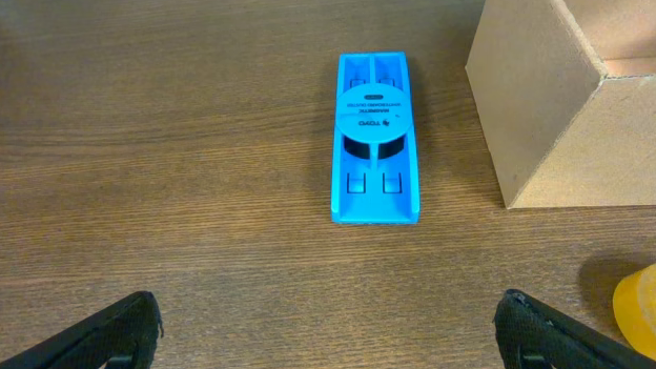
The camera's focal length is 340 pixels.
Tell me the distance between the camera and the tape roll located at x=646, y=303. 15.7 cm
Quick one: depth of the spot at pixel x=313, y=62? 30.0 cm
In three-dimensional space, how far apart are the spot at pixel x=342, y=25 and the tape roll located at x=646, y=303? 30.0 cm
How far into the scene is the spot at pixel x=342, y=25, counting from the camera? 32.5 cm
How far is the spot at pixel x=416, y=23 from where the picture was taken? 31.6 cm
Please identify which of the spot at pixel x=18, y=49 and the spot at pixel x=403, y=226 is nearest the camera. the spot at pixel x=403, y=226
